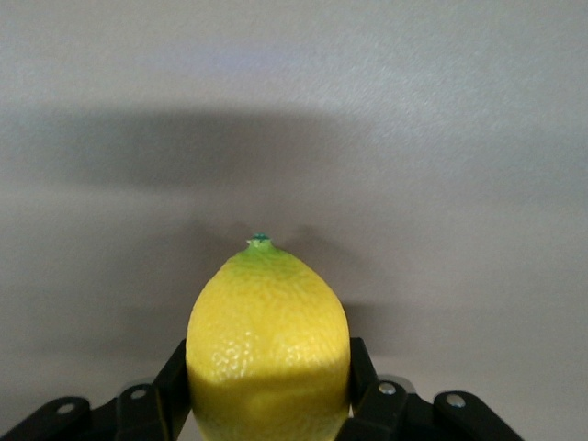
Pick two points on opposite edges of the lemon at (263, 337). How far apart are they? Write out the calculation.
Physical span ~ 5.6 cm
Edges: (186, 337), (348, 337)
Span in pixels = 348 - 186 = 162 px
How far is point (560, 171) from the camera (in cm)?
14.4
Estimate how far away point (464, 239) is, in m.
0.15
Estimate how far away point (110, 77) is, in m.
0.14
